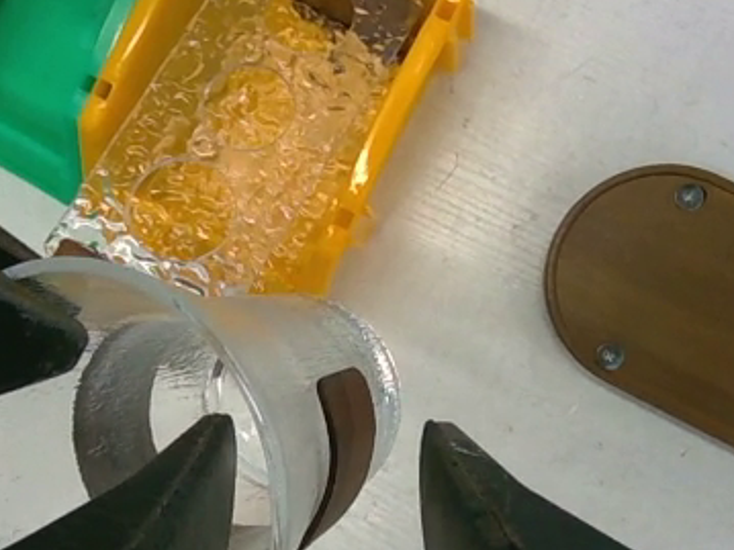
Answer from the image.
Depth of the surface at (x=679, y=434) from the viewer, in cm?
The depth is 37.4 cm.
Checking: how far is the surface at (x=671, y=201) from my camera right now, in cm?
Close to 35.2 cm.
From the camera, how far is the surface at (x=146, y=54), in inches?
Roughly 13.0 in from the viewpoint.
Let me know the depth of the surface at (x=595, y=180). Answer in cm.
Close to 38.3 cm.
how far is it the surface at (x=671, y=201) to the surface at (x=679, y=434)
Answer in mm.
Looks like 109 mm.
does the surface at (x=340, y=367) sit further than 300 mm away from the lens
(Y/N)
N.
